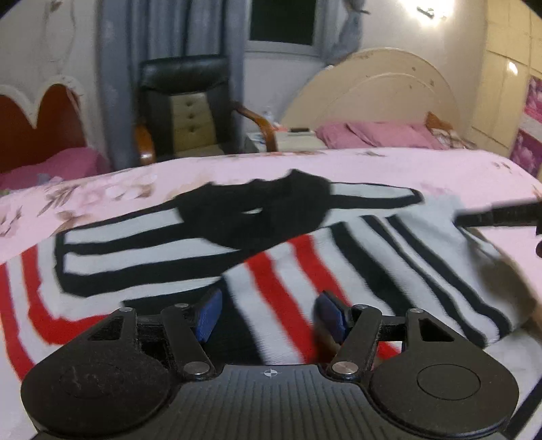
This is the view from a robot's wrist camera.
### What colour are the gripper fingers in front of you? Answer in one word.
Black

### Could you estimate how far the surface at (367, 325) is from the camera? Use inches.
Depth: 3.3 inches.

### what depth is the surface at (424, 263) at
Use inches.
Roughly 7.2 inches from the viewpoint.

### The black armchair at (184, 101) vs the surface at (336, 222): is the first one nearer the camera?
nope

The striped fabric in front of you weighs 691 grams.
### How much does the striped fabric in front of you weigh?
691 grams

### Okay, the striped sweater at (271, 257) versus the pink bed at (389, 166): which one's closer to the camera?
Going with the striped sweater.

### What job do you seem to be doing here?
handling striped clothes or fabric

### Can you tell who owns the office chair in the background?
No, I can't tell who owns the chair from this photo.

